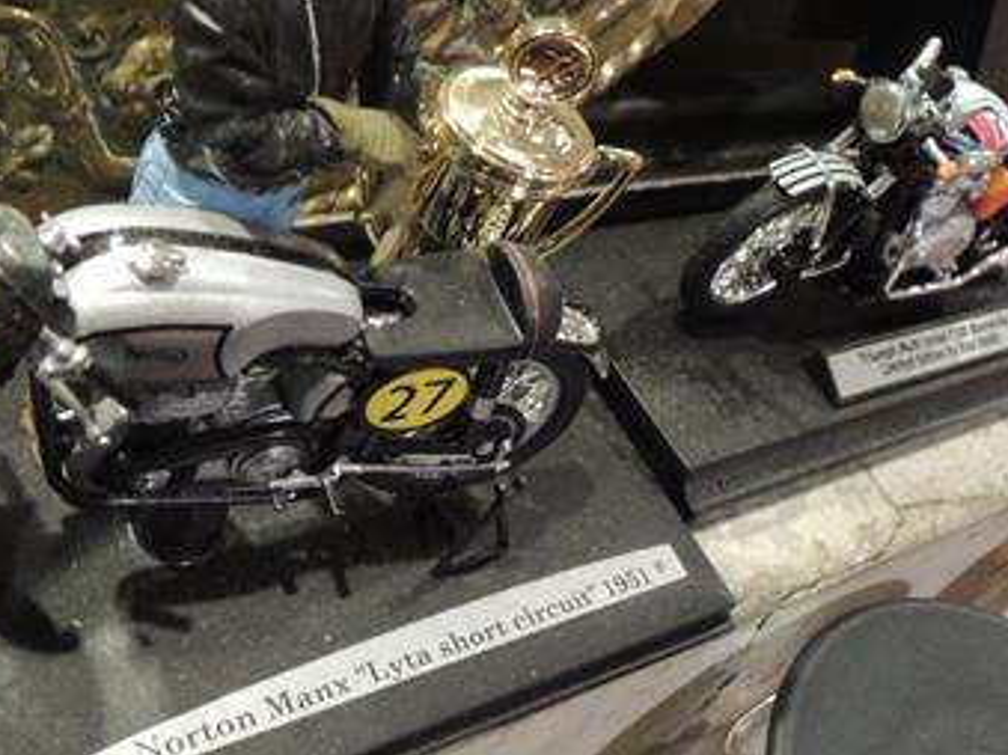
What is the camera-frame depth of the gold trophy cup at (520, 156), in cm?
31.6
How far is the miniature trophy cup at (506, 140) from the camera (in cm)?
31.6
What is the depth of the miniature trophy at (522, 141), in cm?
31.6
